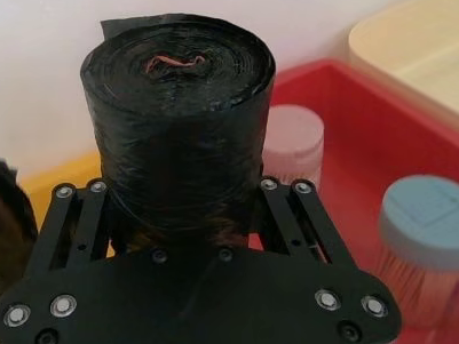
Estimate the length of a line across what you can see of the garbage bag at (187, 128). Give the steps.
Physical size: about 4.8 cm
Opposite edges: (95, 132), (265, 126)
Apparent size = sqrt((265 - 95)^2 + (132 - 126)^2) = 170 px
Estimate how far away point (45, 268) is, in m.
0.129
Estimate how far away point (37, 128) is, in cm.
31.5
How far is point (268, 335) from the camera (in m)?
0.096
